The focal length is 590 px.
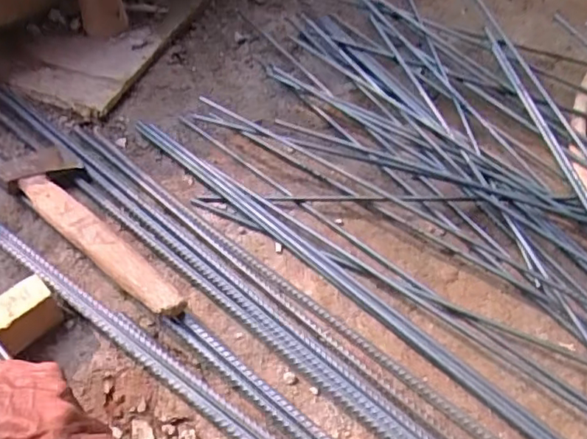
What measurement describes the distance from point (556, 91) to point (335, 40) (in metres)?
0.32

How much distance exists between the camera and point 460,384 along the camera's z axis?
0.56 metres

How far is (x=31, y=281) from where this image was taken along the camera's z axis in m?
0.57

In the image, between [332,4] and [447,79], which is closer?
[447,79]

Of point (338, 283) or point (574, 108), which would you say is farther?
point (574, 108)

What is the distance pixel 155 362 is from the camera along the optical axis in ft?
1.77

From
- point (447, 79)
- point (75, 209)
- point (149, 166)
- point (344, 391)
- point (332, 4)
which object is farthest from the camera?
point (332, 4)

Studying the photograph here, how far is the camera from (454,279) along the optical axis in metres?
0.64

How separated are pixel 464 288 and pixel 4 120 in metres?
0.59

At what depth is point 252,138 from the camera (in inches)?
28.75

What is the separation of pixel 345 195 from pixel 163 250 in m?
0.22

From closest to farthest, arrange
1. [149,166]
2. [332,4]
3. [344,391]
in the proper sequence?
[344,391] < [149,166] < [332,4]

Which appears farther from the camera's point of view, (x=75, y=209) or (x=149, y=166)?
(x=149, y=166)

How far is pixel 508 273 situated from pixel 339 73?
0.36m

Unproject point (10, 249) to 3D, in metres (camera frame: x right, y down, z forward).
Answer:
(-0.293, 0.031, 0.610)

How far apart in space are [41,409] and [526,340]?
45.6 centimetres

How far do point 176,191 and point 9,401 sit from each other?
0.31 meters

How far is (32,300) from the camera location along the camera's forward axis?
55.8 centimetres

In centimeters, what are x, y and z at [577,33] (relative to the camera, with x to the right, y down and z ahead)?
(43.2, -28.3, 89.4)

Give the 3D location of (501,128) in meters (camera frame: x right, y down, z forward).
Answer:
(0.274, -0.120, 0.778)

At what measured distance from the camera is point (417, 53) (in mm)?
833

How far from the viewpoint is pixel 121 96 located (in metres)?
0.79

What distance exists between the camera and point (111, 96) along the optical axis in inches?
30.83
